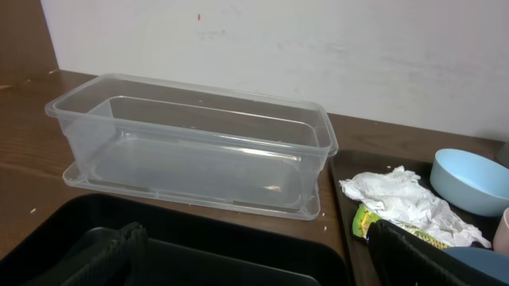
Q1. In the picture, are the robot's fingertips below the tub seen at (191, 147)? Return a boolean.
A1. True.

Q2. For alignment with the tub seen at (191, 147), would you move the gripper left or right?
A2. Left.

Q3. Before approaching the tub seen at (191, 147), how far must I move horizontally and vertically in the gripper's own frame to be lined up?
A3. 7.3 centimetres left; 5.8 centimetres down.

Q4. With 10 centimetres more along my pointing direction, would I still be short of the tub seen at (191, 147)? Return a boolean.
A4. True

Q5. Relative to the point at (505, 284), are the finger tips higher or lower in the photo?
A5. Higher.

